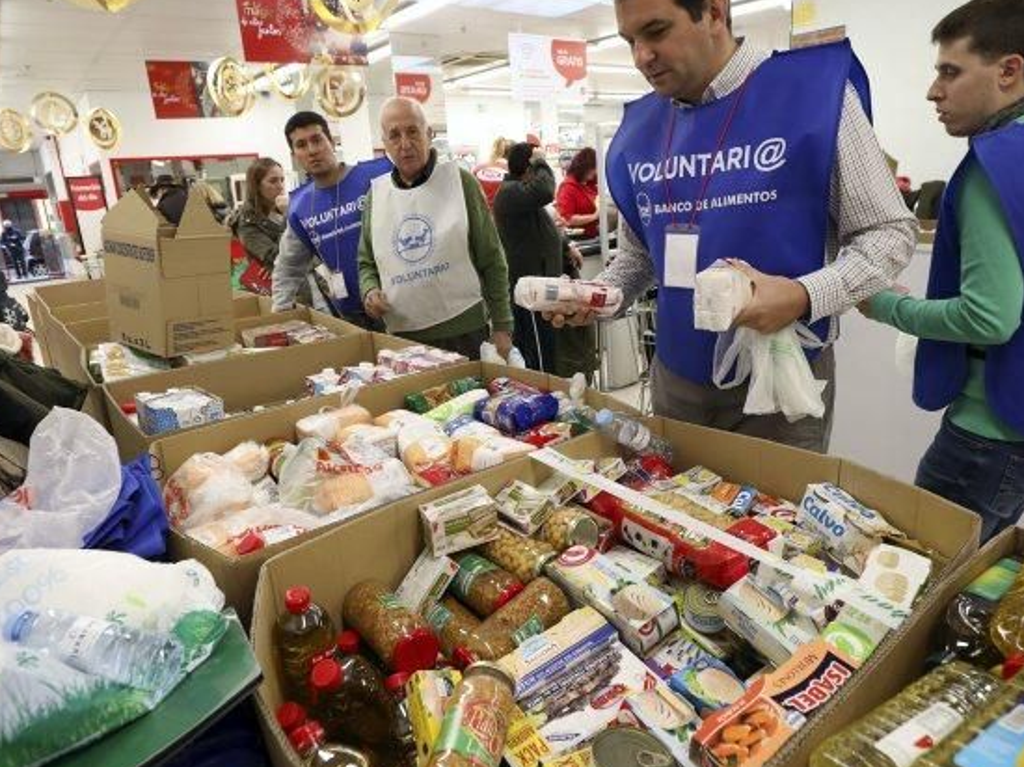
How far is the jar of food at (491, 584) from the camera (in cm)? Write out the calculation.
Endpoints: (454, 557), (514, 597)
Real size: about 12.7 cm
Size in pixels = sqrt((514 - 454)^2 + (597 - 557)^2) = 72 px
Focal length: about 690 px
Depth = focal length * real size / size in pixels = 690 * 12.7 / 72 = 121.7 cm
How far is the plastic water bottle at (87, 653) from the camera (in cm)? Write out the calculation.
Endpoints: (8, 618), (186, 672)
Real size: about 21.5 cm
Size in pixels = sqrt((186 - 8)^2 + (672 - 618)^2) = 186 px
Depth = focal length * real size / size in pixels = 690 * 21.5 / 186 = 79.8 cm
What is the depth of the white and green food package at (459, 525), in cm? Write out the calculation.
Endpoints: (424, 533), (497, 509)
Real size: about 14.8 cm
Size in pixels = sqrt((497 - 424)^2 + (533 - 509)^2) = 77 px
Depth = focal length * real size / size in pixels = 690 * 14.8 / 77 = 132.6 cm
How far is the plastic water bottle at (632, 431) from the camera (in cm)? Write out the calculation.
Endpoints: (593, 415), (671, 459)
Real size: about 20.6 cm
Size in pixels = sqrt((671 - 593)^2 + (459 - 415)^2) = 90 px
Depth = focal length * real size / size in pixels = 690 * 20.6 / 90 = 157.9 cm
